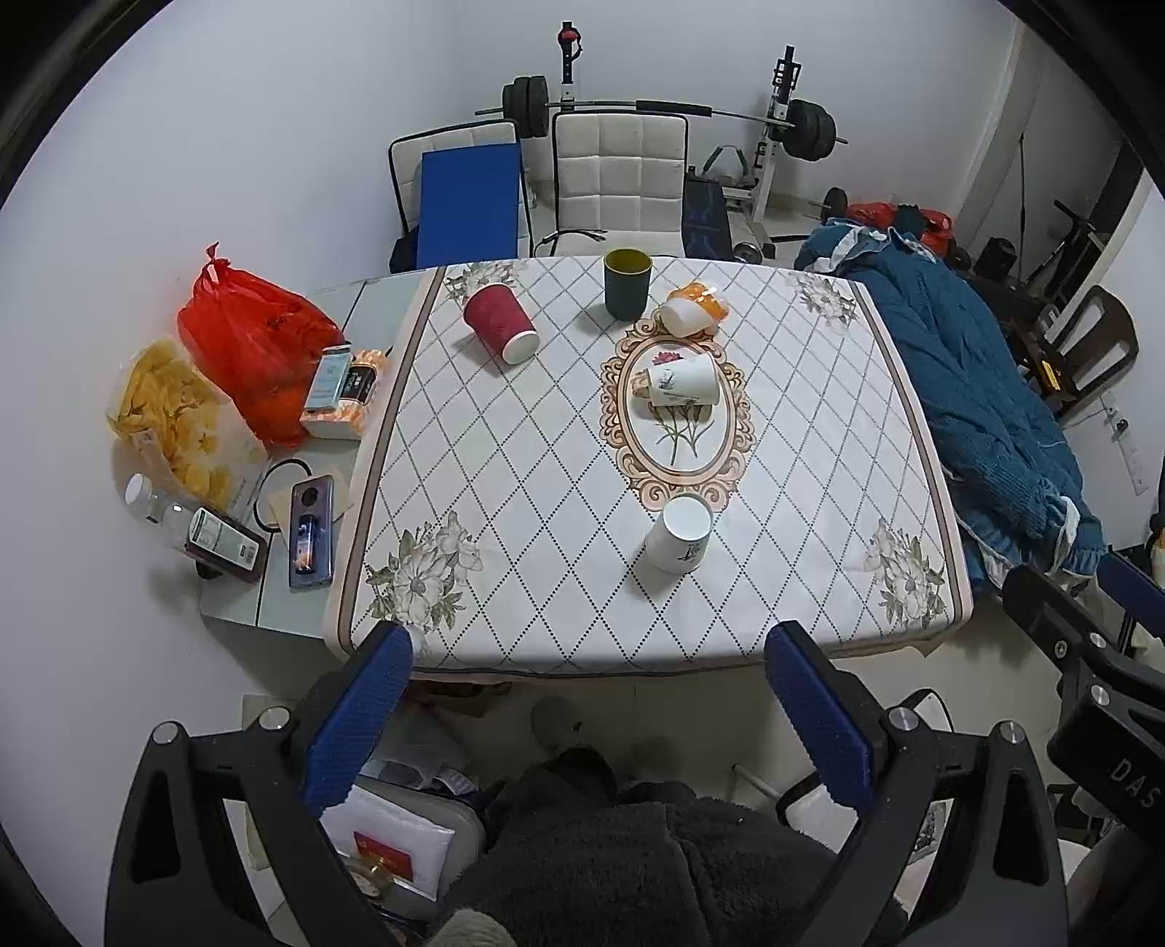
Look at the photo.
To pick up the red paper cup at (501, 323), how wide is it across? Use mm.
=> Approx. 80 mm.
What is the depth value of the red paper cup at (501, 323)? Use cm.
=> Approx. 61.2 cm.
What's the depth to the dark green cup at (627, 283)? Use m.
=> Approx. 0.616 m.
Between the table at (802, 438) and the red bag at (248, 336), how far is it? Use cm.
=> Approx. 83.4 cm.
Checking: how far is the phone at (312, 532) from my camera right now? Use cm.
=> Approx. 53.4 cm.
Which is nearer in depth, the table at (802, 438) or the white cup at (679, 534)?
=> The white cup.
